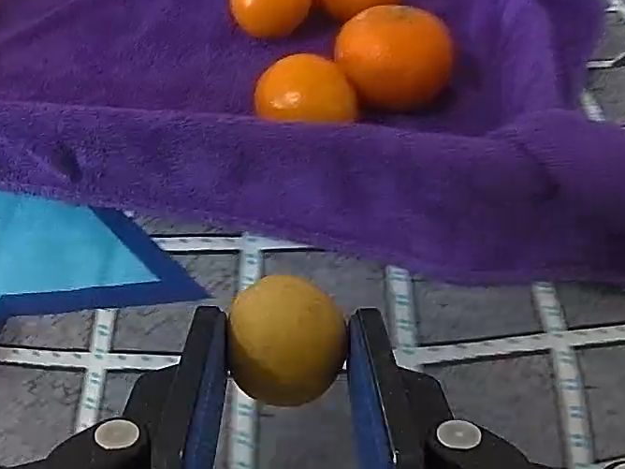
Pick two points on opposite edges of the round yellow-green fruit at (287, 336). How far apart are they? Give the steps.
Real span ~ 2.8 cm
Edge pixels: (285, 274), (290, 408)
Span in the image = sqrt((290 - 285)**2 + (408 - 274)**2) = 134 px
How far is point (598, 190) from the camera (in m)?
0.14
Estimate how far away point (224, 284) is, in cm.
16.5
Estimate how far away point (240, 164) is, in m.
0.16
